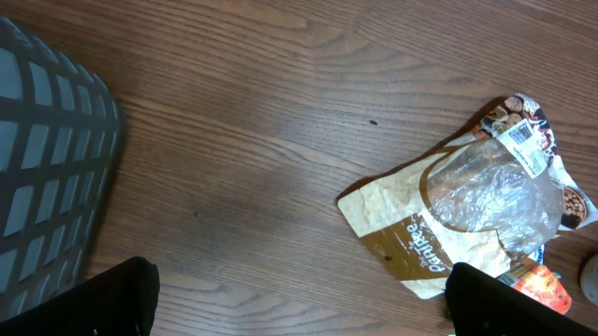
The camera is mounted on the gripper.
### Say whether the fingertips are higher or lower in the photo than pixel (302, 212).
In the photo, the fingertips appear lower than pixel (302, 212).

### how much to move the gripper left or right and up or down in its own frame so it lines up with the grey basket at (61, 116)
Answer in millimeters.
Go 143 mm to the left and 21 mm up.

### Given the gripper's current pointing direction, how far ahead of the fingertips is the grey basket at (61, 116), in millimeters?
I'd say 104 mm.

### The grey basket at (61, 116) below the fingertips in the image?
No.

